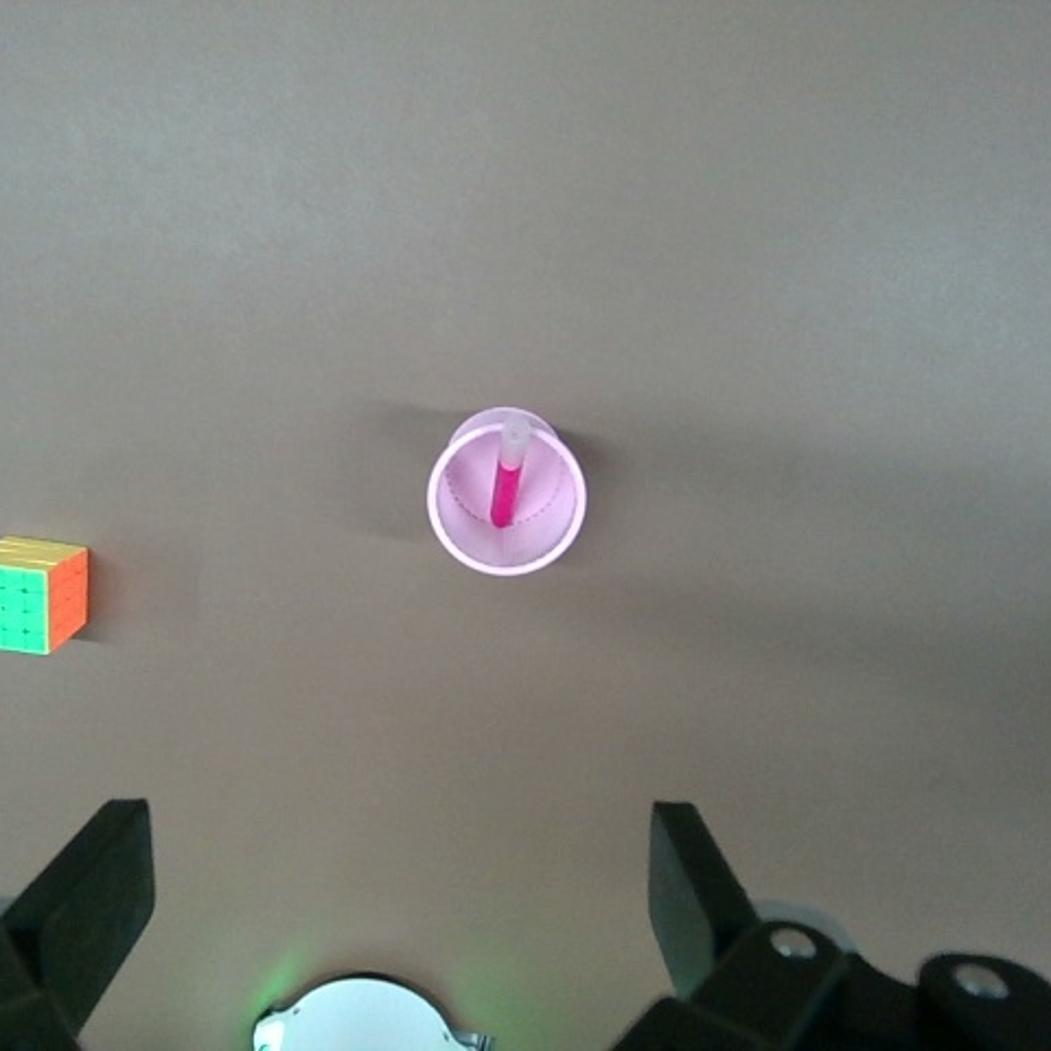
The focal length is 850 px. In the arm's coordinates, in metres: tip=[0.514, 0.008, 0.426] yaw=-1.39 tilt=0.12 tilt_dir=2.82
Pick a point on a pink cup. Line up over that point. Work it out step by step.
Pink cup: pixel (449, 528)
Where the gripper would land: (476, 504)
Gap right in the picture ≈ -0.014 m
Gap up in the picture ≈ -0.004 m
Picture right, in the arm's axes = (cos(yaw), sin(yaw)) = (cos(-1.39), sin(-1.39)) = (0.180, -0.984)
Picture up, in the arm's axes = (-sin(yaw), cos(yaw)) = (0.984, 0.180)
Move = gap right × picture right + gap up × picture up = -0.014 × (0.180, -0.984) + (-0.004) × (0.984, 0.180) = (-0.006, 0.013) m
Target = tip + move = (0.514, 0.008) + (-0.006, 0.013) = (0.508, 0.021) m
Length of the move = √((-0.006)² + 0.013²) = 0.014 m
Lined up to begin with (within 0.02 m)? 0.014 < 0.02, so yes
